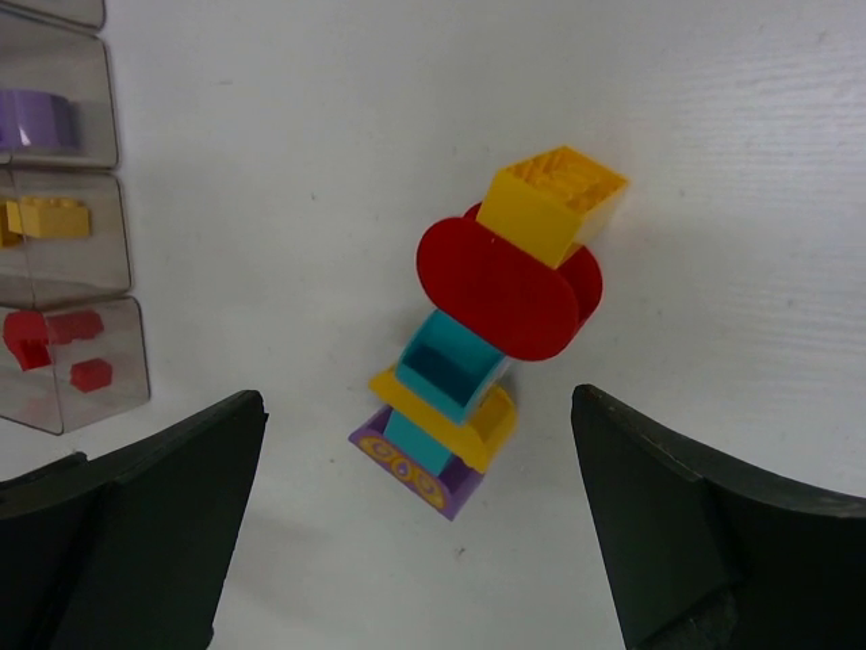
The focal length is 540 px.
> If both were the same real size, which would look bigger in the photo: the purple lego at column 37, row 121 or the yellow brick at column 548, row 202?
the yellow brick
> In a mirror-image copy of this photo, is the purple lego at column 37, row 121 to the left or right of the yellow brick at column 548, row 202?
right
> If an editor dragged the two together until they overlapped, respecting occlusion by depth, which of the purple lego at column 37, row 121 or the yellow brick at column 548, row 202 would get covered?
the purple lego
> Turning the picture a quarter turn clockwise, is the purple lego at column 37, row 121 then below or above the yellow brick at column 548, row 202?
above
